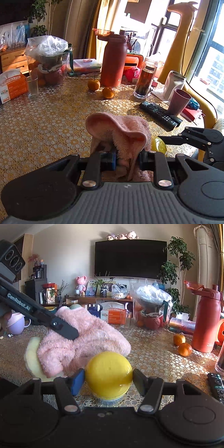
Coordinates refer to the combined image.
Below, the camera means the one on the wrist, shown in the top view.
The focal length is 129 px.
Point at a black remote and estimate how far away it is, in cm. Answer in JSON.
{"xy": [160, 115], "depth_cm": 46.0}
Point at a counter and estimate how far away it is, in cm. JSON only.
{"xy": [42, 124], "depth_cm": 31.4}
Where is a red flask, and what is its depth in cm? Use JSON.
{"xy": [114, 64], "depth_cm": 51.7}
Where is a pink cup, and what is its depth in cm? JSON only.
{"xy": [179, 101], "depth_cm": 46.6}
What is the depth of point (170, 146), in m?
0.374
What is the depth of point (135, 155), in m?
0.112
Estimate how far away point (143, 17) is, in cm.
186.3
